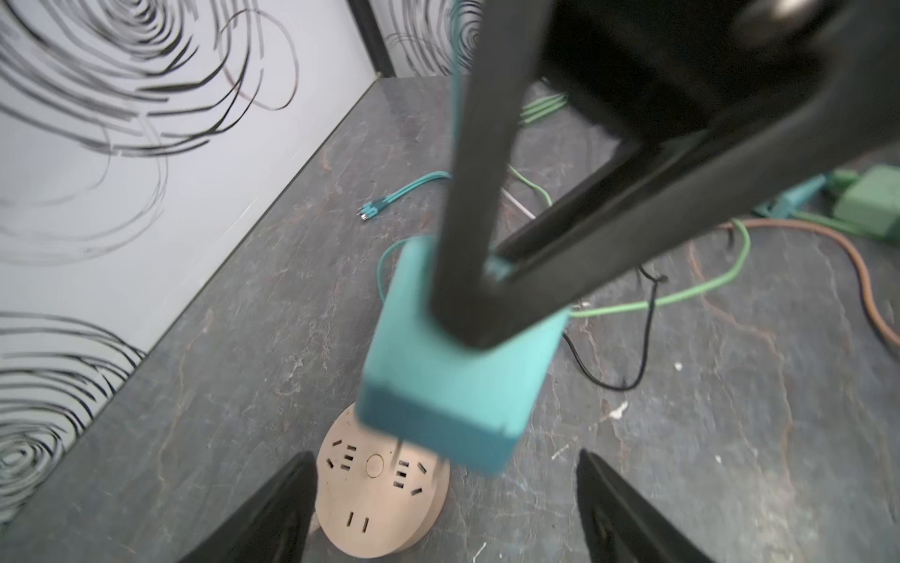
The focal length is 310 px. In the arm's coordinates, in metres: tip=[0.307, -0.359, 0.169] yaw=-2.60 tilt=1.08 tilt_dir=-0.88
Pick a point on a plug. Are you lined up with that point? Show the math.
Plug: pixel (453, 371)
Where the gripper would land if lowered vertically: (444, 468)
Offset right in the picture ≈ 0.012 m
Offset up in the picture ≈ 0.014 m
Picture right, in the arm's axes = (cos(yaw), sin(yaw)) = (cos(-2.60), sin(-2.60)) = (-0.857, -0.516)
Picture up, in the arm's axes = (-sin(yaw), cos(yaw)) = (0.516, -0.857)
Move = offset right × picture right + offset up × picture up = 0.012 × (-0.857, -0.516) + 0.014 × (0.516, -0.857) = (-0.003, -0.018) m
New position = tip + move = (0.307, -0.359) + (-0.003, -0.018) = (0.304, -0.377) m
Length of the move = √((-0.003)² + (-0.018)²) = 0.018 m
Lined up (within 0.02 m)? 0.018 < 0.02, so yes
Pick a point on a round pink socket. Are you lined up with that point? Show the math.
Round pink socket: pixel (371, 507)
Where the gripper would land if lowered vertically: (444, 468)
Offset right in the picture ≈ -0.090 m
Offset up in the picture ≈ -0.006 m
Picture right, in the arm's axes = (cos(yaw), sin(yaw)) = (cos(-2.60), sin(-2.60)) = (-0.857, -0.516)
Picture up, in the arm's axes = (-sin(yaw), cos(yaw)) = (0.516, -0.857)
Move = offset right × picture right + offset up × picture up = -0.090 × (-0.857, -0.516) + (-0.006) × (0.516, -0.857) = (0.074, 0.052) m
New position = tip + move = (0.307, -0.359) + (0.074, 0.052) = (0.381, -0.307) m
Length of the move = √(0.074² + 0.052²) = 0.090 m
Lined up (within 0.02 m)? 0.090 ≥ 0.02, so no
